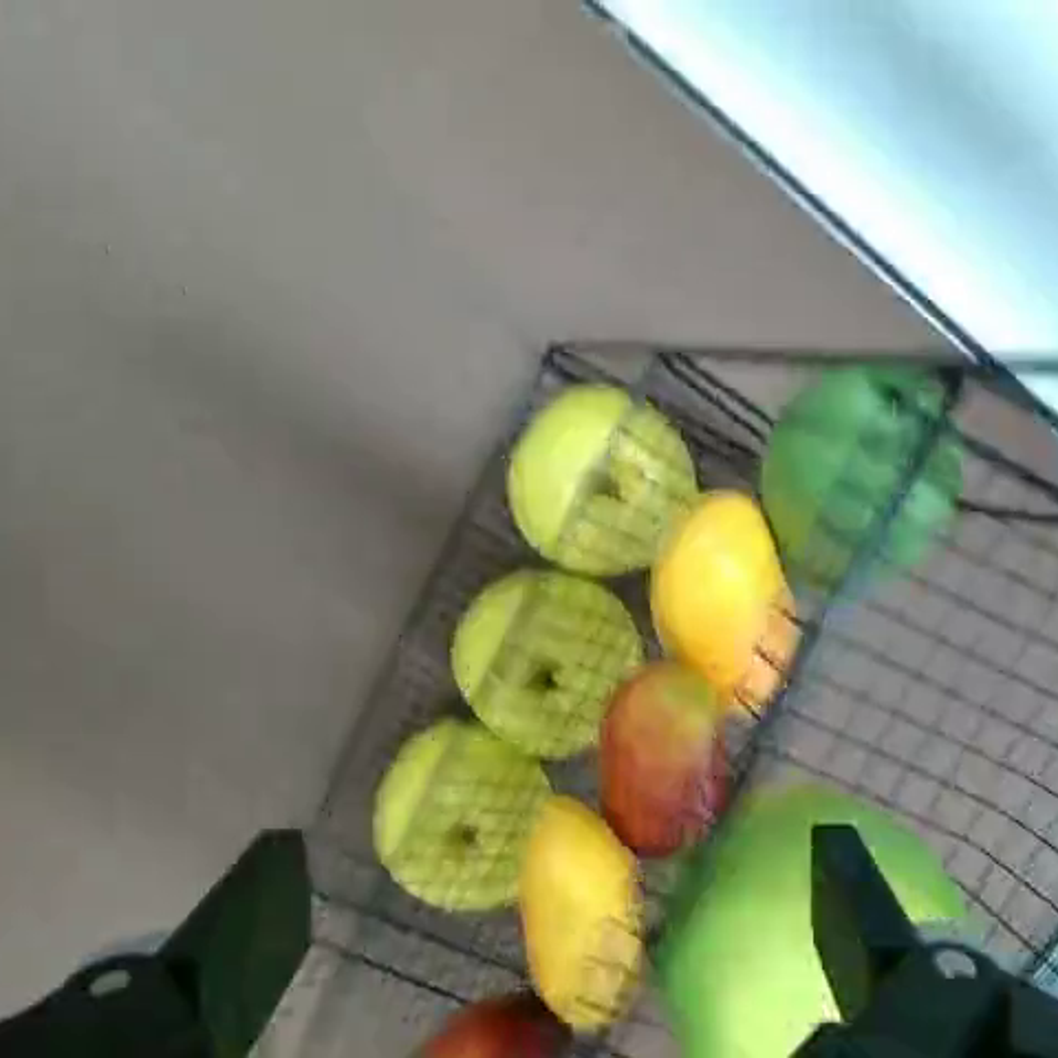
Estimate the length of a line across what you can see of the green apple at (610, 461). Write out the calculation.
Physical span ≈ 10.4 cm
Opposite edges: (546, 558), (648, 406)
Apparent span = √((648 - 546)² + (558 - 406)²) = 183 px
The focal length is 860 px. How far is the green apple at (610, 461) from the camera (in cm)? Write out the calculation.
Distance = focal length · physical span / apparent span = 860 · 10.4 / 183 = 48.9 cm
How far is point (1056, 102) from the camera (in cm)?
59.3
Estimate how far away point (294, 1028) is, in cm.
58.5
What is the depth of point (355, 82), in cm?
54.0
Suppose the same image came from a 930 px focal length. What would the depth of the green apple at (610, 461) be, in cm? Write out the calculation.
Distance = focal length · physical span / apparent span = 930 · 10.4 / 183 = 52.9 cm
